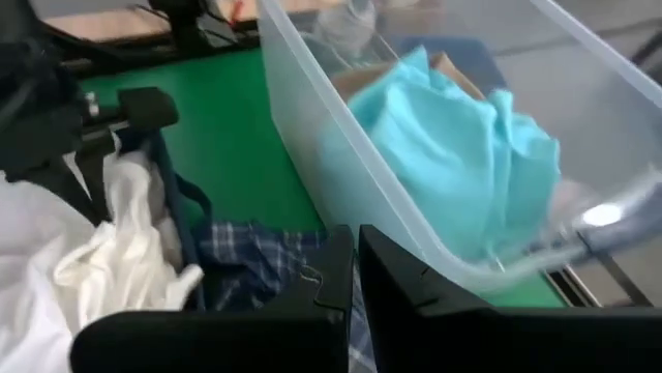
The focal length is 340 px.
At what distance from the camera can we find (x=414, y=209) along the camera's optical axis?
220 mm

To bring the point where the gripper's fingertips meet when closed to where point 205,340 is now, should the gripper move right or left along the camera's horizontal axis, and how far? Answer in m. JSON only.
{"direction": "left", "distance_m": 0.023}

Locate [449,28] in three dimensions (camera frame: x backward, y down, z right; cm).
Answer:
(-51.7, -24.3, 18.6)

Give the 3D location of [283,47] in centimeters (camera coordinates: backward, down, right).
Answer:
(-32.1, -13.2, -4.3)

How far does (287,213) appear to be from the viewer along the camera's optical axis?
49.5cm

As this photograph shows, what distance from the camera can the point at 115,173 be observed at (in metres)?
0.365

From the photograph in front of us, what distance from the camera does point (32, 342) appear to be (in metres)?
0.276

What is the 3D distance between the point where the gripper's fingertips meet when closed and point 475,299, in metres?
0.051

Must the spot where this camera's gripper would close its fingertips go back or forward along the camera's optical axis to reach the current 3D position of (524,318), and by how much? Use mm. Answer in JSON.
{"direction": "back", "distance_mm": 72}

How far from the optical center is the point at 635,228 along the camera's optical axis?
23.7 centimetres

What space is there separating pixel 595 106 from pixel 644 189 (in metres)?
0.163

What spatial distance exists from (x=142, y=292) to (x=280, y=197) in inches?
9.29

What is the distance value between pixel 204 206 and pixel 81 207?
0.127 meters

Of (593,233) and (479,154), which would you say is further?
(479,154)

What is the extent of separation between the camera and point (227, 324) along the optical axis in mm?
34

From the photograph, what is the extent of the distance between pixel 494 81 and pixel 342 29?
28.5 cm

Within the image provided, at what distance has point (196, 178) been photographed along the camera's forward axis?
0.508 m

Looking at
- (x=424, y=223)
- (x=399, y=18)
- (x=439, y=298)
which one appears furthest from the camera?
(x=399, y=18)

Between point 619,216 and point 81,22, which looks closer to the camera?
point 619,216

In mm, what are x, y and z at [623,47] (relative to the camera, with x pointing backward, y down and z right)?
(-2670, -1109, 2363)

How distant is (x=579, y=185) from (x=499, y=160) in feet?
0.581

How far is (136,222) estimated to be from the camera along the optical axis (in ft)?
1.107

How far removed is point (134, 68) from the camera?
613 millimetres

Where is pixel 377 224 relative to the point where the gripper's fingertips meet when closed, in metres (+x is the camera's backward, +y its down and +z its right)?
(-0.170, 0.014, 0.029)

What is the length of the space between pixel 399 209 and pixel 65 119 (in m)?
0.238

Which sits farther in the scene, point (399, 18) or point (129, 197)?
point (399, 18)

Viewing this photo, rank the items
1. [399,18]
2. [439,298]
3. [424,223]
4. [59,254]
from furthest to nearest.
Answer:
[399,18] → [59,254] → [424,223] → [439,298]
